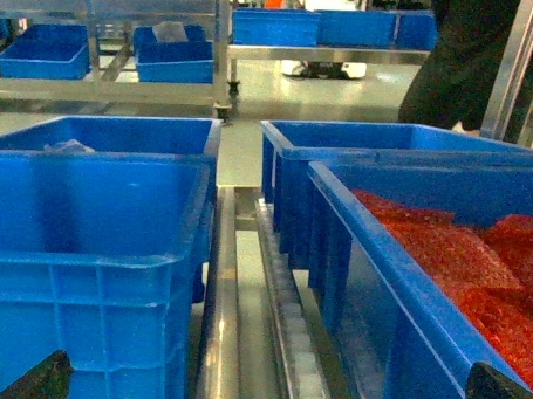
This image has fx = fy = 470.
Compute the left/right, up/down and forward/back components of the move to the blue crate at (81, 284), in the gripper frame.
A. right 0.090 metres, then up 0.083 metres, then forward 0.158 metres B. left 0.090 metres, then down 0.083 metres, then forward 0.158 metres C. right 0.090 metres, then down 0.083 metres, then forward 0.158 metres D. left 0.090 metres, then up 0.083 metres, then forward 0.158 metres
B
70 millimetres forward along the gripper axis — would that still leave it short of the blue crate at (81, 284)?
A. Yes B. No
A
